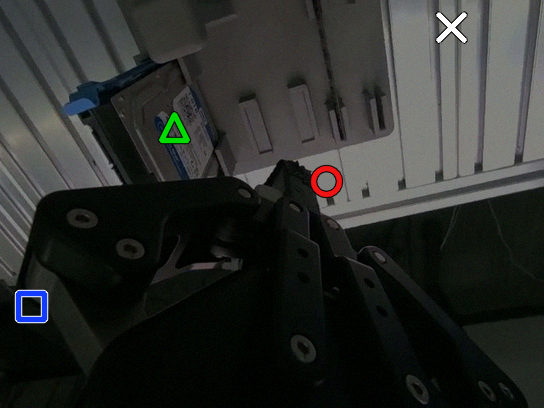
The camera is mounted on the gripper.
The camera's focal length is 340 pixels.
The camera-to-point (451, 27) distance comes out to 28.6 centimetres.
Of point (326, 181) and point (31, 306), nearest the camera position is point (31, 306).
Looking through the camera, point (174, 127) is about 23.7 centimetres away.
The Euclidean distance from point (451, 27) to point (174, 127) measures 24.8 centimetres.
